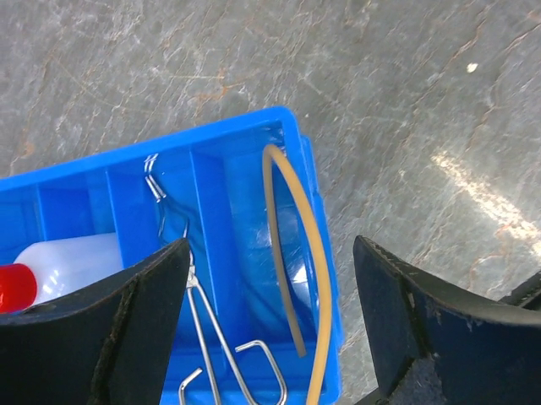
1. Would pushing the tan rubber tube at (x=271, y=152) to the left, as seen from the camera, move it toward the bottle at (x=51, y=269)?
Yes.
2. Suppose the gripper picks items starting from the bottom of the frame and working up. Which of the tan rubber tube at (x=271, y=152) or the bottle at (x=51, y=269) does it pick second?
The tan rubber tube.
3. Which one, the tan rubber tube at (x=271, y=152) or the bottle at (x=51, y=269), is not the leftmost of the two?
The tan rubber tube.
